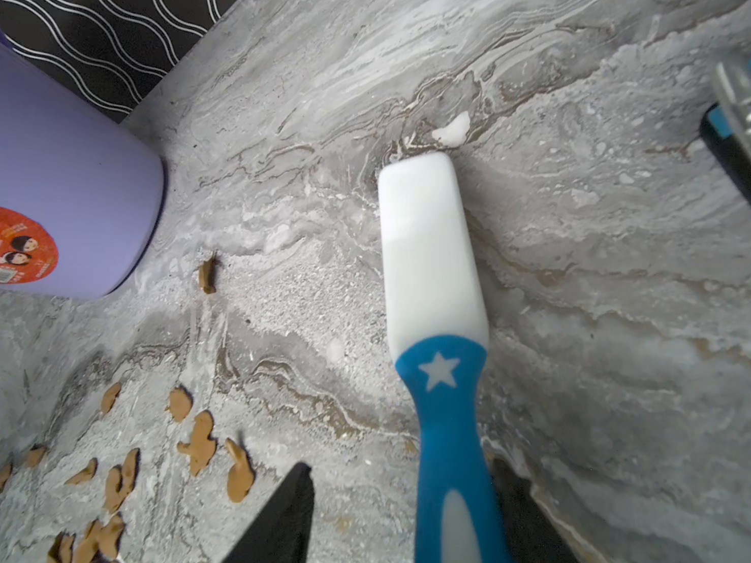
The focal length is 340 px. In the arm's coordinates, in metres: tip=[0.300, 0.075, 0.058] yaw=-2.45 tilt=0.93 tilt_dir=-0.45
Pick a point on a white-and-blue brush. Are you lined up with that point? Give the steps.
White-and-blue brush: at (429, 255)
Where the gripper would land if lowered vertically: (473, 467)
Error right in the image ≈ -0.001 m
Error up in the image ≈ 0.072 m
Image right, in the arm's axes = (cos(yaw), sin(yaw)) = (cos(-2.45), sin(-2.45)) = (-0.770, -0.638)
Image up, in the arm's axes = (-sin(yaw), cos(yaw)) = (0.638, -0.770)
Move = error right * image right + error up * image up = -0.001 * (-0.770, -0.638) + 0.072 * (0.638, -0.770) = (0.047, -0.055) m
Goal = tip + move = (0.300, 0.075) + (0.047, -0.055) = (0.347, 0.020) m
Length of the move = sqrt(0.047^2 + (-0.055)^2) = 0.072 m
Lined up (within 0.02 m)? 0.072 >= 0.02, so no
